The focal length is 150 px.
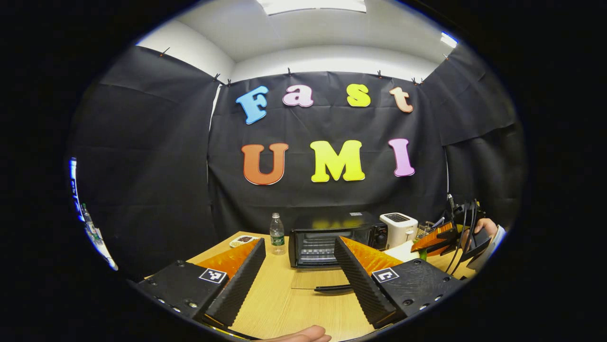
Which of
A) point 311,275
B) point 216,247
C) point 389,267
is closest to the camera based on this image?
point 389,267

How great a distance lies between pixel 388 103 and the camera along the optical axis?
914mm

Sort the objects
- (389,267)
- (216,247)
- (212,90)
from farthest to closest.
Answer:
(212,90) > (216,247) > (389,267)

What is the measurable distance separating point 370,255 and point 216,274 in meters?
0.113

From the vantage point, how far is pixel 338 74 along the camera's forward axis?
1.000 meters

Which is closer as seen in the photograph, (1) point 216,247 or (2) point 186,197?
(1) point 216,247

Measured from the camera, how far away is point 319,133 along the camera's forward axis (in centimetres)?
98.7

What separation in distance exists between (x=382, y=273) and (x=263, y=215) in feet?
3.101

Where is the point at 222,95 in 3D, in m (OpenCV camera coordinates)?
(-0.664, -0.751, 0.994)

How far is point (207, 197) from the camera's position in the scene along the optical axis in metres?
0.880

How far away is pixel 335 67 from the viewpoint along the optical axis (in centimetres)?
103.6

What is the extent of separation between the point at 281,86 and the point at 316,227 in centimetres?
116.6

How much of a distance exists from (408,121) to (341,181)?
2.430 feet

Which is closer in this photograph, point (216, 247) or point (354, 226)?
point (354, 226)

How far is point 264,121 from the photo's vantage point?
1.004 m

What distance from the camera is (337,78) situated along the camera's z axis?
1.002 metres

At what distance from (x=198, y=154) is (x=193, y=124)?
9.60 inches

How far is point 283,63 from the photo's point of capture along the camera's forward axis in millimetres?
1070

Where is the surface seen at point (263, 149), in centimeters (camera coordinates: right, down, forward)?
(-25.4, -18.9, 98.2)

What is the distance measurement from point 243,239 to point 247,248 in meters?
0.721

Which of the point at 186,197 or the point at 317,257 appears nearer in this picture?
the point at 317,257

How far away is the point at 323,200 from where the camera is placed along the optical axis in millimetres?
920

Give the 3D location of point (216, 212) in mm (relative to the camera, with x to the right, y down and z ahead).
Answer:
(-599, 304, 922)
